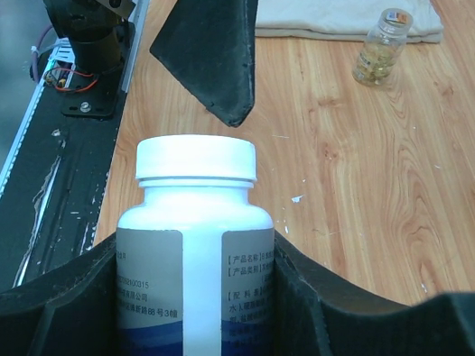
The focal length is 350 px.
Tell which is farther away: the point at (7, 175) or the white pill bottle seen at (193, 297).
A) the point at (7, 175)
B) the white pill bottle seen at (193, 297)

A

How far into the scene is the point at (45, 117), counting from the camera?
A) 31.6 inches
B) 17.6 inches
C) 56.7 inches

B

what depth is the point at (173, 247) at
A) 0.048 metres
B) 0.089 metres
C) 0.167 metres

B

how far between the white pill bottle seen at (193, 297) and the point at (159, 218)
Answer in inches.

0.9 inches.

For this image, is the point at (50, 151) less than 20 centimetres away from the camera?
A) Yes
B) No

B

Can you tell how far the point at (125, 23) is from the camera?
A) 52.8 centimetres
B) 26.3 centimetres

A

